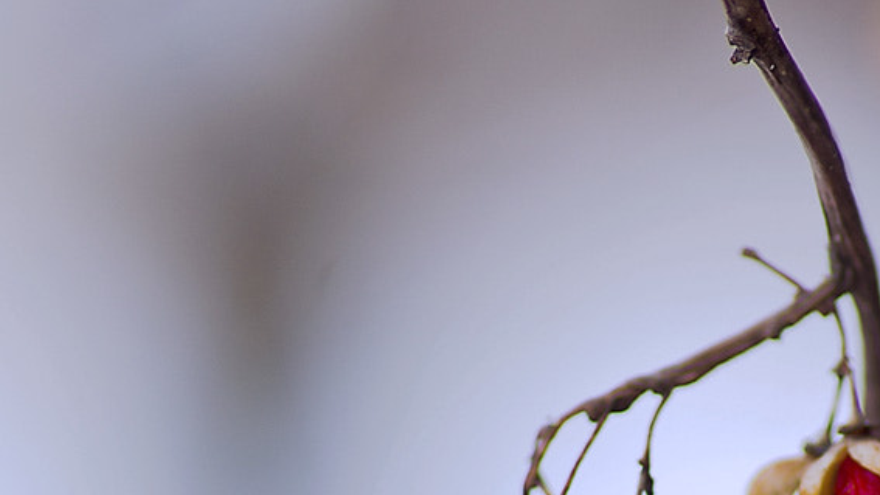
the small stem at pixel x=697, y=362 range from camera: 10.5 cm
